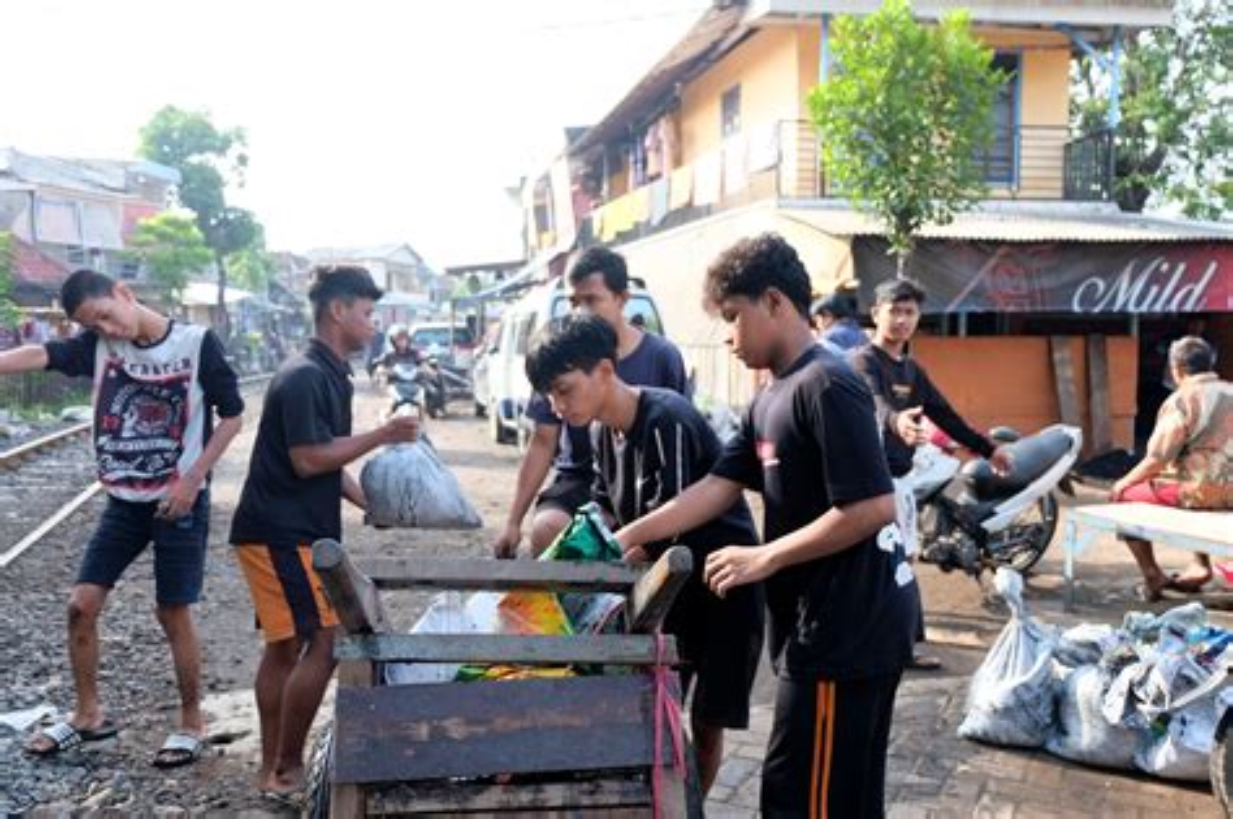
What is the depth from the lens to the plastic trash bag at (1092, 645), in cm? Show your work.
Edge pixels: (1054, 649), (1121, 637)
True size across the view ≈ 27.2 cm
Size in pixels = √((1121 − 1054)² + (649 − 637)²) = 68 px
Focal length ≈ 1130 px
Distance from the camera = focal length × true size ÷ size in pixels = 1130 × 27.2 ÷ 68 = 452.0 cm
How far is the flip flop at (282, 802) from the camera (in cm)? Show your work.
Edge pixels: (260, 798), (305, 799)
True size across the view ≈ 15.0 cm
Size in pixels = √((305 − 260)² + (799 − 798)²) = 45 px
Distance from the camera = focal length × true size ÷ size in pixels = 1130 × 15.0 ÷ 45 = 376.7 cm
